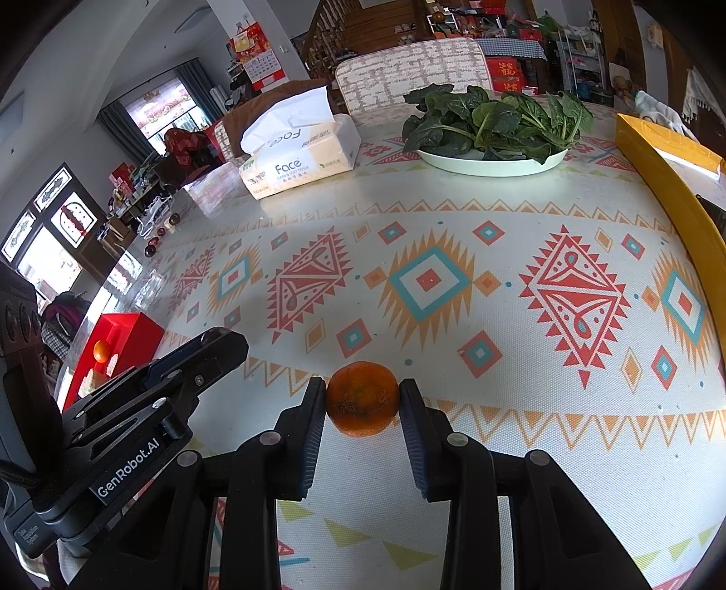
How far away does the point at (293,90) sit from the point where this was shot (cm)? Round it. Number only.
61
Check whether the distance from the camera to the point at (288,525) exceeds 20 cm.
no
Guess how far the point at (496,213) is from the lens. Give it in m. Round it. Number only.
0.17
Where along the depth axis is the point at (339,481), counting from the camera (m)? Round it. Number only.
0.12
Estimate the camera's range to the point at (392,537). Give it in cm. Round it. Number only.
9
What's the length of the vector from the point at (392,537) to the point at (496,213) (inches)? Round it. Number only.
8
